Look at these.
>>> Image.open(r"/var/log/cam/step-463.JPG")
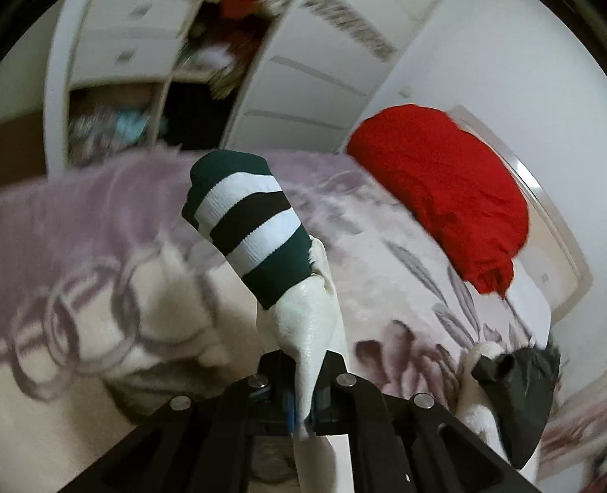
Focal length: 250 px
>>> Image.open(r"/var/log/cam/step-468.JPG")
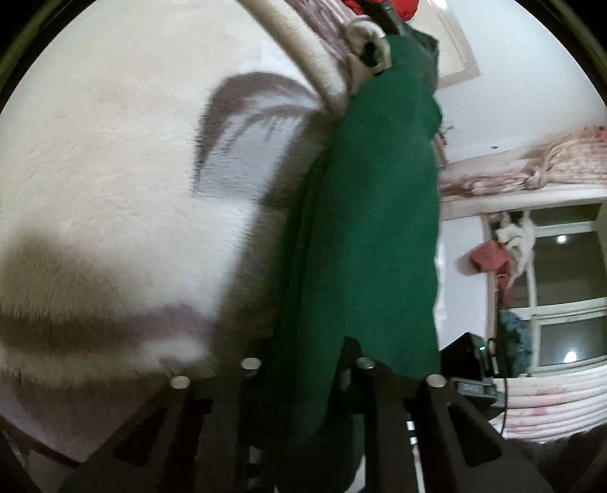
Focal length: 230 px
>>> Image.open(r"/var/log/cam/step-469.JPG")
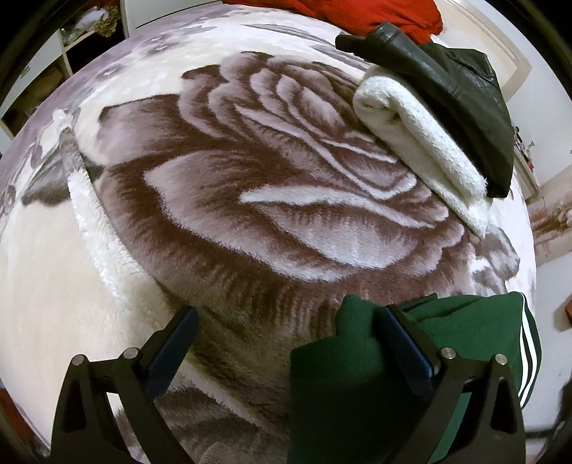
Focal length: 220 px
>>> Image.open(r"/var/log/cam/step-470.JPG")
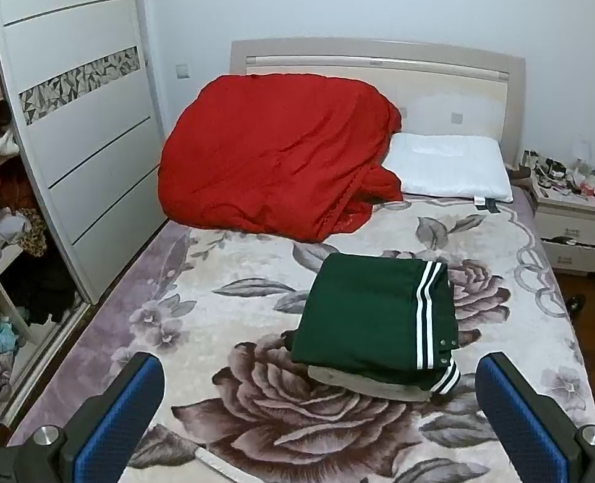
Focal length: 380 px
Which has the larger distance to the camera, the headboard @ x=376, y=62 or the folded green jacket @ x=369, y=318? The headboard.
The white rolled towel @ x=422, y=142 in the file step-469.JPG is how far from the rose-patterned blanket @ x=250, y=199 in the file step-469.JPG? 8.0 inches.
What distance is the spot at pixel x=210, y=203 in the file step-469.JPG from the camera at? 6.2 inches.
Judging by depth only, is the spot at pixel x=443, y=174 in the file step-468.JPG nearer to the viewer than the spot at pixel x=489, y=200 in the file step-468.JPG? No.
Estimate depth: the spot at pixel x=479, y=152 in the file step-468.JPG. 51.1 inches.
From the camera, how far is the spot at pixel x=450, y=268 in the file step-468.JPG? 50.3 inches.
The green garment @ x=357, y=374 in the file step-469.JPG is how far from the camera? 4.3 inches.
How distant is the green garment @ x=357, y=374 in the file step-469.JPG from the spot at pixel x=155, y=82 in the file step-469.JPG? 14.8 inches.
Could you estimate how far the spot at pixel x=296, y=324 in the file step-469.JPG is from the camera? 5.8 inches.
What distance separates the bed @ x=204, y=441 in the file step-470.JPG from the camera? 24.3 inches.
